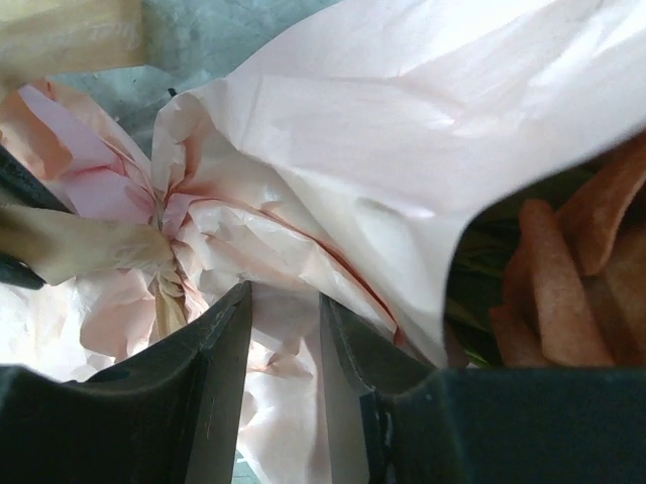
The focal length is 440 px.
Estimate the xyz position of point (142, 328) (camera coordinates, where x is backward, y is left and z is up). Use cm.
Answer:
(-15.4, 6.5, -3.1)

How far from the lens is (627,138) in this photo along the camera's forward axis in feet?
0.304

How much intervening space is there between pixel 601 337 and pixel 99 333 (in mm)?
143

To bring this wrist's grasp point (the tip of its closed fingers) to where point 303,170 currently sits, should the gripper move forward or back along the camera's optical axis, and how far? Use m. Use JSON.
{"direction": "back", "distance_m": 0.045}

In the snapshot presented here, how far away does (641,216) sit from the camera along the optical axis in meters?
0.093

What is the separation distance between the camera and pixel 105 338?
147 millimetres

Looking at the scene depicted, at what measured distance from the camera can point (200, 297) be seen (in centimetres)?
14.8

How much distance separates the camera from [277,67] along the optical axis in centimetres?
11.6

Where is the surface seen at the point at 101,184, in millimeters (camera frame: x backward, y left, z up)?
(-137, 72, 19)

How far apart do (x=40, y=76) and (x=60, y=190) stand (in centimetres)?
4.0

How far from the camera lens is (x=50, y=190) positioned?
0.426 ft

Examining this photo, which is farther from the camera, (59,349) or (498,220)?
(59,349)

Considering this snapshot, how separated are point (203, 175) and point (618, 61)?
0.107m

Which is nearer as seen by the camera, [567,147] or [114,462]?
[114,462]

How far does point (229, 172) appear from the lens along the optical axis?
0.129 metres

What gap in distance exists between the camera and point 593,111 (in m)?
0.092

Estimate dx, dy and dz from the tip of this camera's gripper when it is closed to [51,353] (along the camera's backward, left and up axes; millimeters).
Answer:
(-2, 84, -22)

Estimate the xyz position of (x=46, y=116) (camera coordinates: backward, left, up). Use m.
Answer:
(-0.135, 0.089, 0.040)

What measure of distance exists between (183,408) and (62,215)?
86 mm

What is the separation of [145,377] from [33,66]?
4.73 inches

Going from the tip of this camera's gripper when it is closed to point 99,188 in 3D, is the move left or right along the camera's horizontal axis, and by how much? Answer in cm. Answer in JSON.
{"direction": "left", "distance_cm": 5.9}

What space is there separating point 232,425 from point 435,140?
83 mm

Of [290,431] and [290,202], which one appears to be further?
[290,431]

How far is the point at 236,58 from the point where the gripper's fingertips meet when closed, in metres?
0.089

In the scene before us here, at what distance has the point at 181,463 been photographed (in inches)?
2.50

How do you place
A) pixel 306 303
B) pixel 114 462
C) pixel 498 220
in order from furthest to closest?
pixel 306 303 > pixel 498 220 > pixel 114 462

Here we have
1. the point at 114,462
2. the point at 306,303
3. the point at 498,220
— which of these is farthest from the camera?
the point at 306,303
